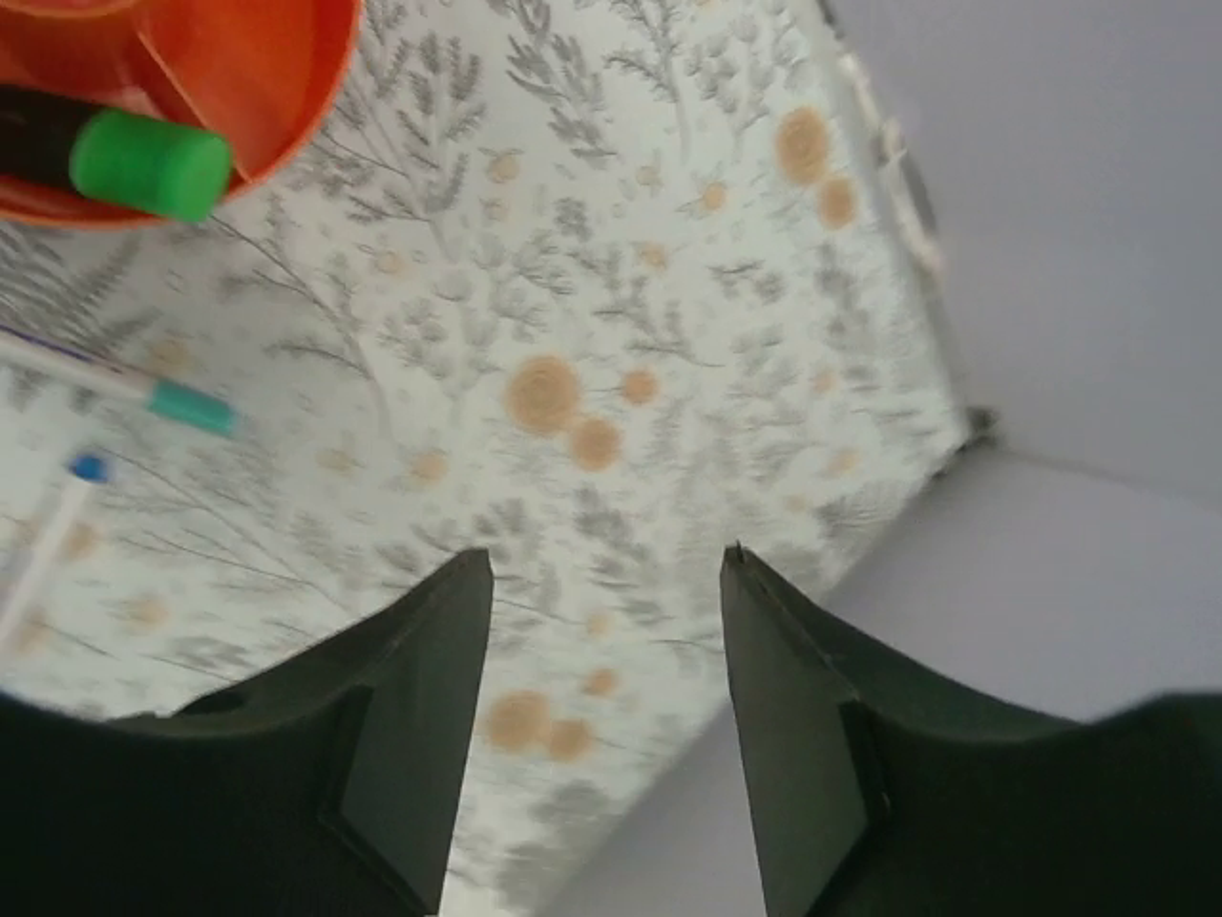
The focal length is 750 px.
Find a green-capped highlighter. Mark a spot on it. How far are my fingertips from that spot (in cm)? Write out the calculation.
Where the fingertips would meet: pixel (604, 563), depth: about 14.9 cm
Green-capped highlighter: pixel (121, 157), depth: about 19.2 cm
Ahead = object depth - fingertip depth = 19.2 - 14.9 = 4.3 cm
Right of the fingertips: about -12.6 cm
Down from the fingertips: about -9.9 cm
Distance = sqrt(ahead^2 + right^2 + down^2) = sqrt(4.3^2 + (-12.6)^2 + (-9.9)^2) = 16.6 cm
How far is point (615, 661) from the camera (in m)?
0.44
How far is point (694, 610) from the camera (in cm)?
46.1
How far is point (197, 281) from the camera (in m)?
0.29
